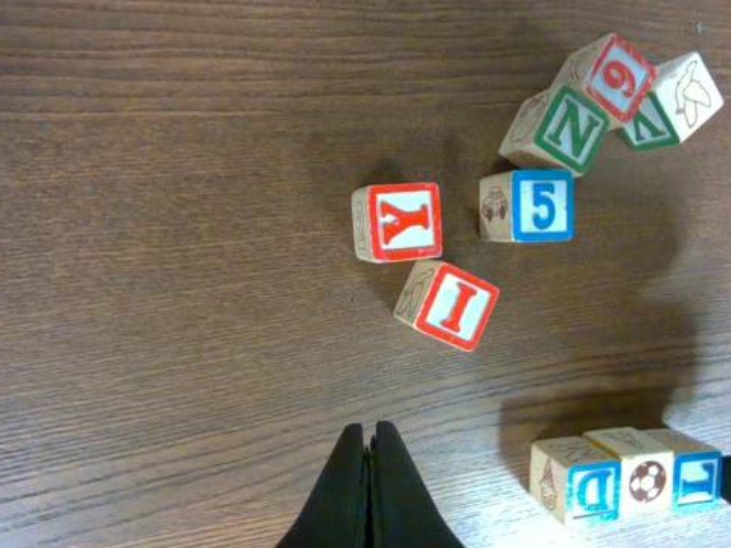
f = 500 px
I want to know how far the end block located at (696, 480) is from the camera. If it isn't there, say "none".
Around 240 millimeters.

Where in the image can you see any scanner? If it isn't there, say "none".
none

